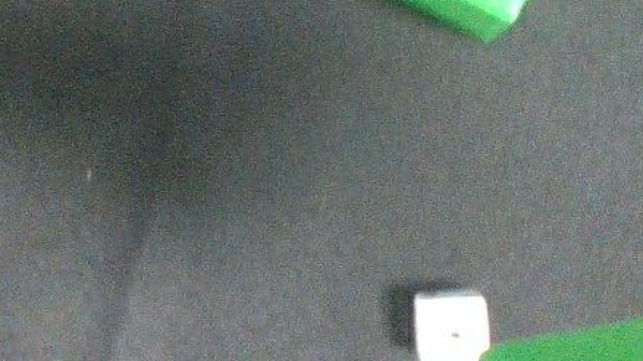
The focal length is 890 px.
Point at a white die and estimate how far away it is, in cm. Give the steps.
Pixel: (451, 317)
Opposite edges: (414, 332), (489, 332)
Span in the image = 489 − 414 = 75 px
True span ≈ 1.8 cm
Distance = focal length × true span / span in the image = 890 × 1.8 / 75 = 21.4 cm
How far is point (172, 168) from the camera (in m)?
0.235
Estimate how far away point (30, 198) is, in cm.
23.6
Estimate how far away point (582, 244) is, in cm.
23.2
